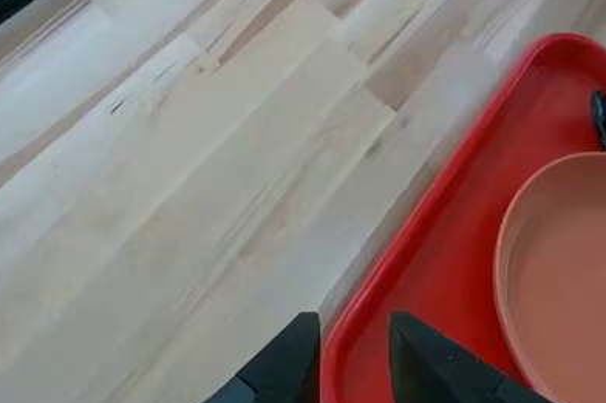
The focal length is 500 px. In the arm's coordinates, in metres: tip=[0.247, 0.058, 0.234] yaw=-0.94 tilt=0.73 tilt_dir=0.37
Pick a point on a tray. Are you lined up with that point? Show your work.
Tray: pixel (436, 277)
Spot straight below the gripper: (249, 401)
Error right in the picture ≈ 0.143 m
Error up in the picture ≈ 0.096 m
Picture right, in the arm's axes = (cos(yaw), sin(yaw)) = (cos(-0.94), sin(-0.94)) = (0.590, -0.808)
Picture up, in the arm's axes = (-sin(yaw), cos(yaw)) = (0.808, 0.590)
Move = error right × picture right + error up × picture up = 0.143 × (0.590, -0.808) + 0.096 × (0.808, 0.590) = (0.162, -0.059) m
New position = tip + move = (0.247, 0.058) + (0.162, -0.059) = (0.409, -0.001) m
Distance to move = √(0.162² + (-0.059)²) = 0.172 m
Lined up (within 0.02 m)? 0.172 ≥ 0.02, so no
